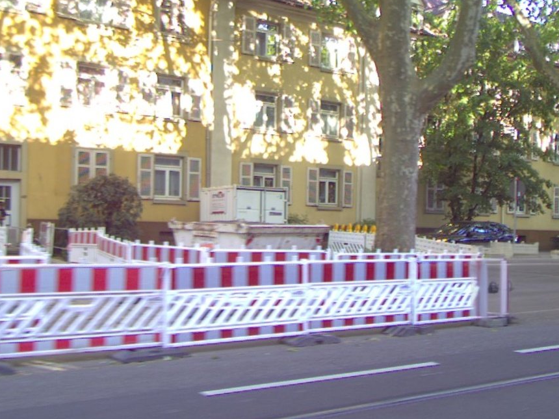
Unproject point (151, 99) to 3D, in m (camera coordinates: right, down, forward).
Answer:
(-4.74, -3.88, 23.22)

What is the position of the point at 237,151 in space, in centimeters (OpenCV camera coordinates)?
(-175, -228, 2608)

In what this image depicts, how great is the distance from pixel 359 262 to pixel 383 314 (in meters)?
0.89

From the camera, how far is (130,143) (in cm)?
2273

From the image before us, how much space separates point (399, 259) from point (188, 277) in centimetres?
364

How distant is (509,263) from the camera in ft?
37.0

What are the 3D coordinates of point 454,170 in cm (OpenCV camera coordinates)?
(778, -166, 2974)

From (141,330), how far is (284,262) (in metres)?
2.13

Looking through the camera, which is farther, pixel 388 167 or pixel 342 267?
pixel 388 167

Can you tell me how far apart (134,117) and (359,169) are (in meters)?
11.4

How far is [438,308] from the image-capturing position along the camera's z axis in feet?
33.7

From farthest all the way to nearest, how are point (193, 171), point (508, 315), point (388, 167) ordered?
point (193, 171), point (388, 167), point (508, 315)

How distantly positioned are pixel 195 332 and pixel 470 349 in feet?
10.9

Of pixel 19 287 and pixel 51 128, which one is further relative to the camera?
pixel 51 128

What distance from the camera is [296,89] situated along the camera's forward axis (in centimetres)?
2780

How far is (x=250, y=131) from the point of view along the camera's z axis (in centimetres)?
2650

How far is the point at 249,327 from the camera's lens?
8.11 metres

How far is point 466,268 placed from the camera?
1075 centimetres

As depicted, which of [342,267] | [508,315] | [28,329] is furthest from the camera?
[508,315]

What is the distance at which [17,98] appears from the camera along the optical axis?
20334 mm

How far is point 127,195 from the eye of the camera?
829 inches

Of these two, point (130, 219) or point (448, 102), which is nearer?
point (130, 219)

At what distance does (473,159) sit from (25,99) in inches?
737
